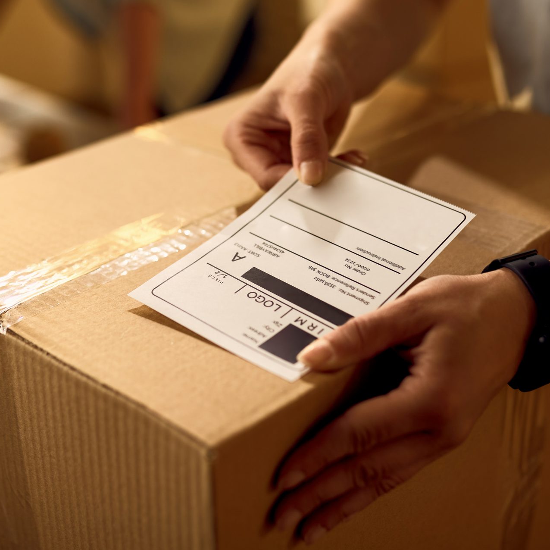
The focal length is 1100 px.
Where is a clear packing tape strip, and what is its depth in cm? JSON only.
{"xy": [87, 267], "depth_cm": 55.2}
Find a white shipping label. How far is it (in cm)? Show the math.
Pixel: (303, 265)
Opposite edges: (167, 315), (462, 209)
Apparent size = √((462 - 167)² + (315 - 209)²) = 313 px
True size ≈ 15.1 cm
Depth = focal length · true size / apparent size = 1100 · 15.1 / 313 = 53.1 cm
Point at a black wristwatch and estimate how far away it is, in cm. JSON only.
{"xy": [548, 322], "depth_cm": 50.2}
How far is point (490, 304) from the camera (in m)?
0.495
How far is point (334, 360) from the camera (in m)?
0.464
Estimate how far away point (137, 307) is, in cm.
51.7
